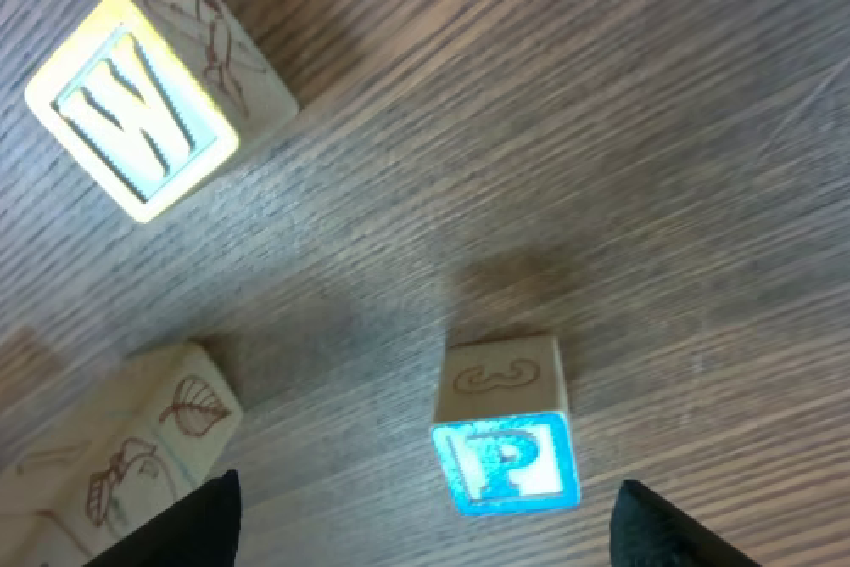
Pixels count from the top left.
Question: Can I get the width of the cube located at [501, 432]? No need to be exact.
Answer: It measures about 3cm.

